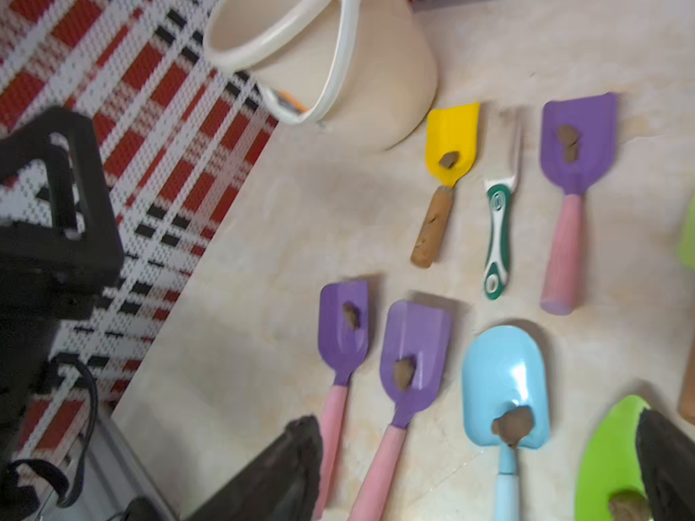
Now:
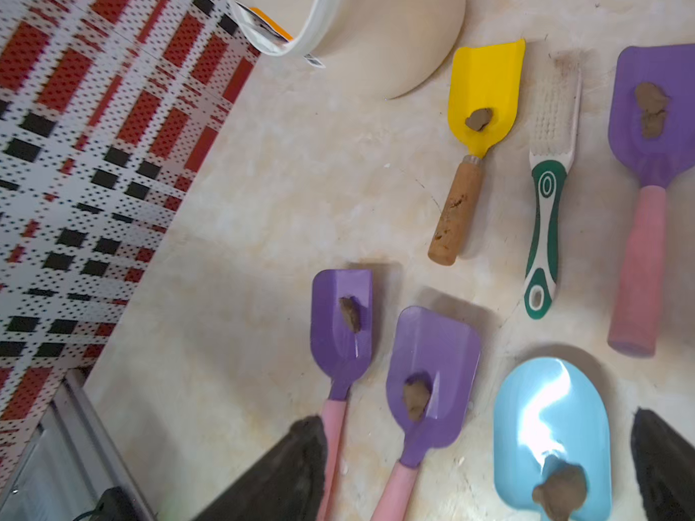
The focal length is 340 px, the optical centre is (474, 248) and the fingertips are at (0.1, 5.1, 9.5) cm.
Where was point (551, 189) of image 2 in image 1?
[501, 204]
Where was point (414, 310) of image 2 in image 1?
[400, 304]
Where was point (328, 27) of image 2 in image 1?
[334, 100]
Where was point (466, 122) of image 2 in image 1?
[439, 162]
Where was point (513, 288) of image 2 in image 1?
[477, 281]
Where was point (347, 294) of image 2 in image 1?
[348, 300]
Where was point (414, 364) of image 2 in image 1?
[402, 348]
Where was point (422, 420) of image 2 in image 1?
[409, 391]
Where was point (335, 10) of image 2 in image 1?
[340, 88]
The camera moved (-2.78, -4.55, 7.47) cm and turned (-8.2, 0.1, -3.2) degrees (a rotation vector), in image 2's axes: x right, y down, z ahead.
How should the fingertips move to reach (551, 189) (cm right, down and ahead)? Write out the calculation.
Match in image 1: (501, 204)
Lens distortion: small
With the camera's turn undone = (501, 204) rotated by (8.2, -0.1, 3.2) degrees = (505, 155)
Shift in x = 505 - 551 = -46 px
Pixels from centre = 505 - 474 = 31 px
Depth = (focal length · move right - pixels from centre · move ahead) / shift = (340 · (-2.78) - 31 · 7.47) / (-46) = (-945.2 - 231.57) / (-46) = -1176.77 / (-46) = 25.6 cm
Right of the camera ≈ 5.9 cm
Down from the camera ≈ -4.2 cm
From the fingertips = (right, down, depth) - fingertips = (5.9, -4.2, 25.6) - (0.1, 5.1, 9.5) = (5.8, -9.3, 16.1) cm
Between the fingers? no
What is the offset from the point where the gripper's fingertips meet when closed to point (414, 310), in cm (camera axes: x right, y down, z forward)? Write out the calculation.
Match in image 1: (400, 304)
Lens distortion: small
With the camera's turn undone = (400, 304) rotated by (8.2, -0.1, 3.2) degrees = (399, 251)
Shift in y = 251 - 310 = -59 px
Pixels from centre = 251 - 248 = 3 px
Depth = (focal length · move down - pixels from centre · move ahead) / shift = (340 · (-4.55) - 3 · 7.47) / (-59) = (-1547 - 22.41) / (-59) = -1569.41 / (-59) = 26.6 cm
Right of the camera ≈ -4.7 cm
Down from the camera ≈ 4.6 cm
From the fingertips = (right, down, depth) - fingertips = (-4.7, 4.6, 26.6) - (0.1, 5.1, 9.5) = (-4.8, -0.5, 17.1) cm
Between the fingers? no
